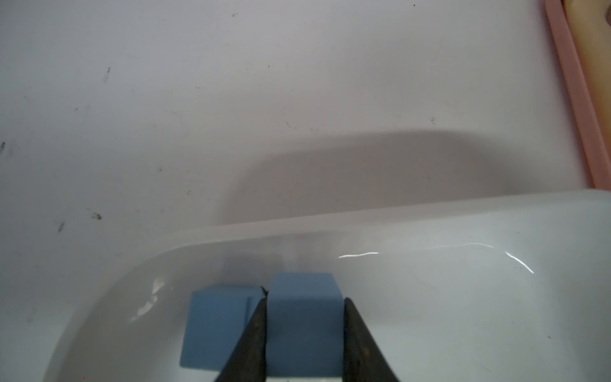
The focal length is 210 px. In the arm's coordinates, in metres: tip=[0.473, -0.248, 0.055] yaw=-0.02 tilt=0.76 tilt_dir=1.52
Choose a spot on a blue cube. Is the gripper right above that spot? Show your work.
Blue cube: at (304, 330)
Where the gripper would land: (304, 308)
Error right in the image: about 0.000 m
Error up in the image: about -0.004 m
Image right, in the arm's axes = (cos(yaw), sin(yaw)) = (cos(-0.02), sin(-0.02)) = (1.000, -0.020)
Image up, in the arm's axes = (-sin(yaw), cos(yaw)) = (0.020, 1.000)
Move = error right * image right + error up * image up = 0.000 * (1.000, -0.020) + (-0.004) * (0.020, 1.000) = (0.000, -0.004) m
Target = tip + move = (0.473, -0.248) + (0.000, -0.004) = (0.473, -0.252) m
Distance to move = sqrt(0.000^2 + (-0.004)^2) = 0.004 m
Lined up (within 0.02 m)? 0.004 < 0.02, so yes
